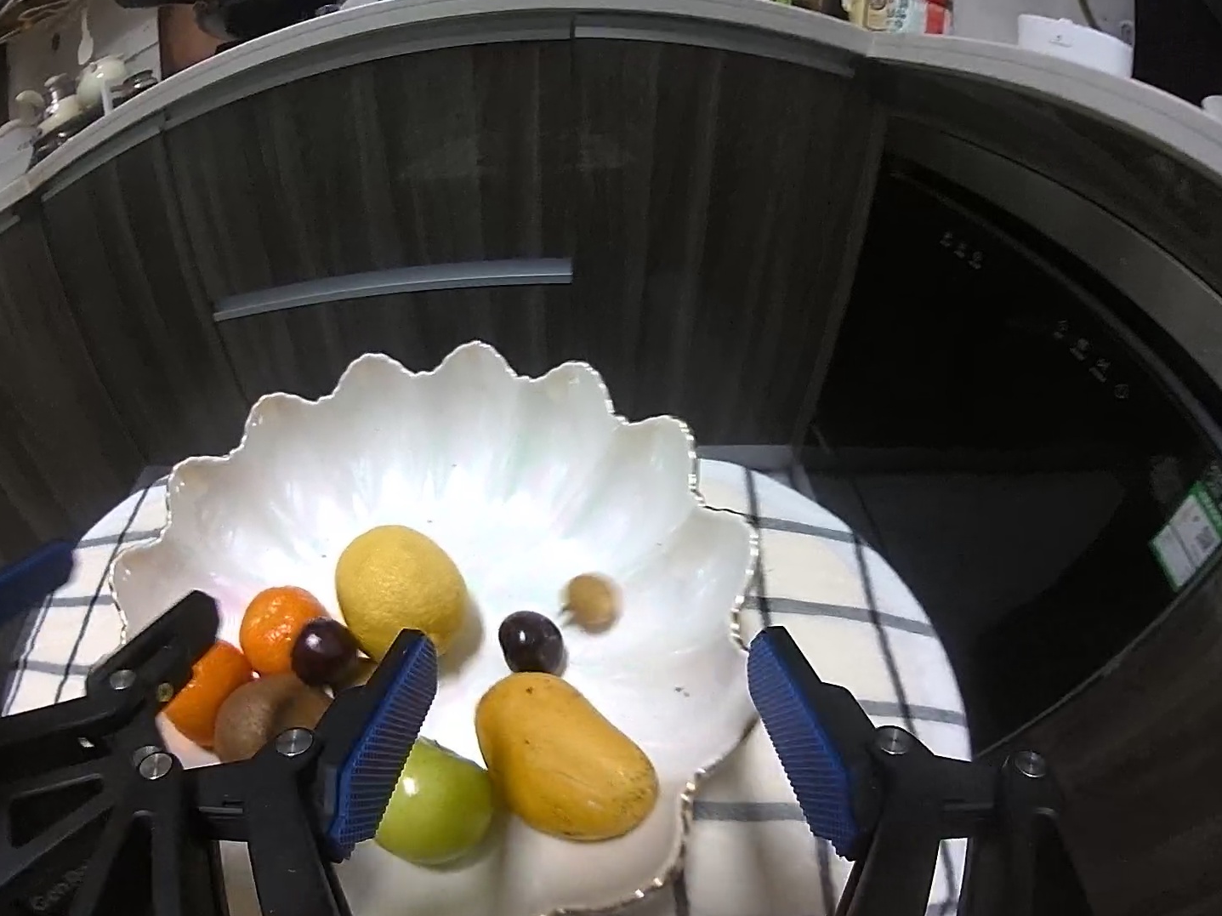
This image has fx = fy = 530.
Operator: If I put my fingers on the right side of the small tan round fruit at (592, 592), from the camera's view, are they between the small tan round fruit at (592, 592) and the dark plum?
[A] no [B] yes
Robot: [A]
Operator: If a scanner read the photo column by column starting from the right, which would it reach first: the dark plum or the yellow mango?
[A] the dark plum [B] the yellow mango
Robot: [B]
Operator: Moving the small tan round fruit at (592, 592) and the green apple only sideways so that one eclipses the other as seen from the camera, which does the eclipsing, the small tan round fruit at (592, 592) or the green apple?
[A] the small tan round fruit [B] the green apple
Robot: [B]
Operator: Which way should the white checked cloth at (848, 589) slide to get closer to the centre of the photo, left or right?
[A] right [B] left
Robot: [B]
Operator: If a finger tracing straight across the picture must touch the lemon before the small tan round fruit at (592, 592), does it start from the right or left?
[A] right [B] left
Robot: [B]
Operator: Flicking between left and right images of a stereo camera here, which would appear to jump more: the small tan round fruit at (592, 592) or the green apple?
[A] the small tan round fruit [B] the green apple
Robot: [B]
